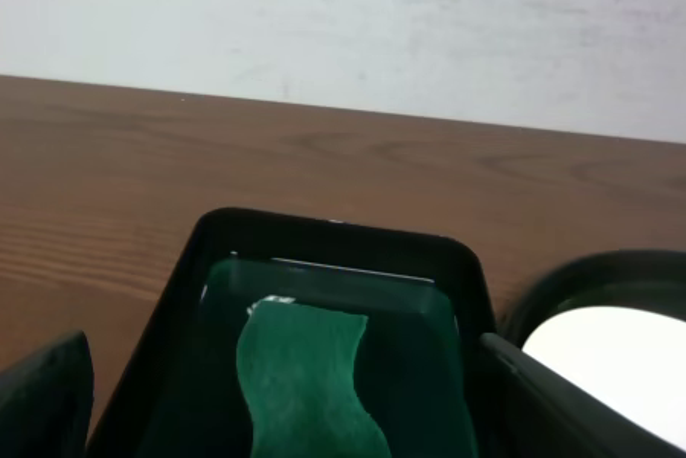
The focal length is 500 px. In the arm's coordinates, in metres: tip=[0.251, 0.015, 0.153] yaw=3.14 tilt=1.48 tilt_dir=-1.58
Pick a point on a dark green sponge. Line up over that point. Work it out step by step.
Dark green sponge: pixel (299, 338)
Where the gripper would land: below the picture
Gap right in the picture ≈ 0.021 m
Gap up in the picture ≈ 0.122 m
Picture right, in the arm's axes = (cos(yaw), sin(yaw)) = (cos(3.14), sin(3.14)) = (-1.000, 0.002)
Picture up, in the arm's axes = (-sin(yaw), cos(yaw)) = (-0.002, -1.000)
Move = gap right · picture right + gap up · picture up = 0.021 · (-1.000, 0.002) + 0.122 · (-0.002, -1.000) = (-0.021, -0.122) m
Goal = tip + move = (0.251, 0.015) + (-0.021, -0.122) = (0.230, -0.107) m
Distance to move = √((-0.021)² + (-0.122)²) = 0.124 m
Already lined up (within 0.02 m)? 0.124 ≥ 0.02, so no
